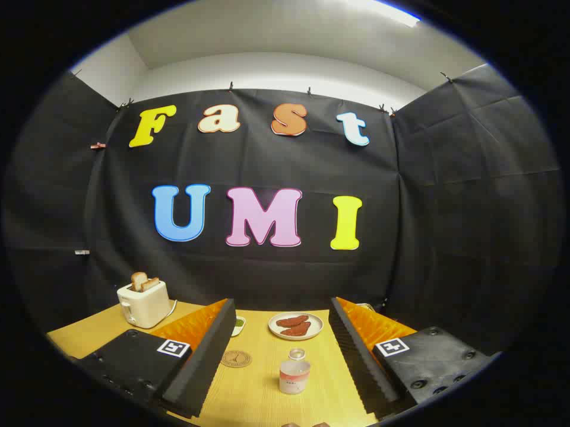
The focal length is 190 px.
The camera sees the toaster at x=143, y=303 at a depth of 17.0 in.
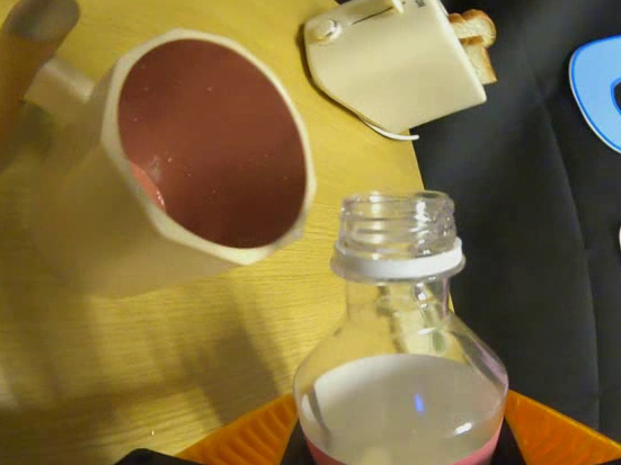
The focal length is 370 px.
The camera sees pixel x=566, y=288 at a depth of 20.2 in.
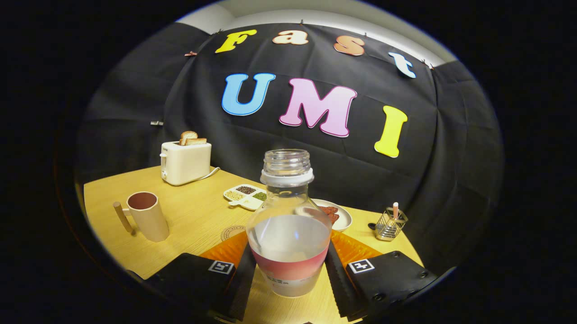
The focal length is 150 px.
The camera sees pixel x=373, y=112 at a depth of 23.7 in.
